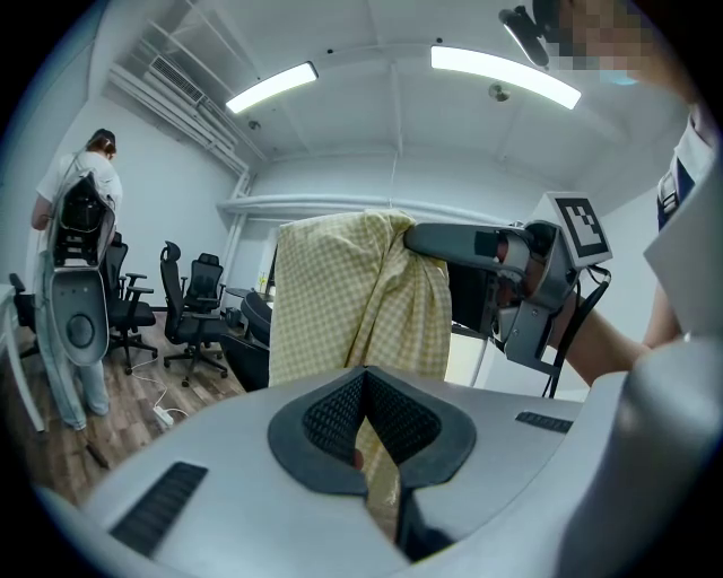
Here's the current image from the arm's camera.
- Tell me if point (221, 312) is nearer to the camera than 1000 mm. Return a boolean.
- False
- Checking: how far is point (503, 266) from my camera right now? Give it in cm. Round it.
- Point (503, 266) sits about 12 cm away.
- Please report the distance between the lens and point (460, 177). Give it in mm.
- Estimated at 2026 mm.
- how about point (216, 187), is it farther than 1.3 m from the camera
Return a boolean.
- True
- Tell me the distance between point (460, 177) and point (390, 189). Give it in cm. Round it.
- Around 105 cm, point to point.
